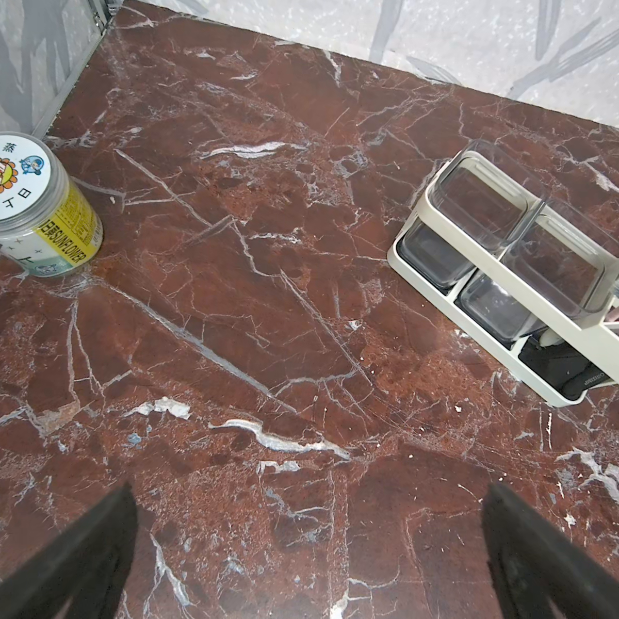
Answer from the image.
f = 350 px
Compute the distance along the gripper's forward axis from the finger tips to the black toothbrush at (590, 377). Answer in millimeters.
roughly 187 mm

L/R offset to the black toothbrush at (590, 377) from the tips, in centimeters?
25 cm to the right

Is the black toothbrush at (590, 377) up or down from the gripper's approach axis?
down

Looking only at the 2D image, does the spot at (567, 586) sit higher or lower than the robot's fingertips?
lower

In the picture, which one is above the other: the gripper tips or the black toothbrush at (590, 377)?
the black toothbrush at (590, 377)

